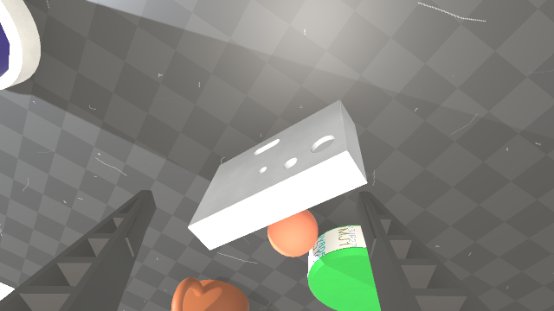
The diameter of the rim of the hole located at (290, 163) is 10 millimeters.
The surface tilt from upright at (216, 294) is 5 degrees.
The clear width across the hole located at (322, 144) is 16 millimeters.
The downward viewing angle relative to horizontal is 59 degrees.
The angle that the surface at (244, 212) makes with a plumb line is 90 degrees.
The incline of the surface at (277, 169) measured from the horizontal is 90 degrees.
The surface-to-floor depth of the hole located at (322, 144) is 3 millimeters.
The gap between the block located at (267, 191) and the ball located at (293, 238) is 31 millimeters.
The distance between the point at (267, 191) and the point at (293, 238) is 81 millimeters.
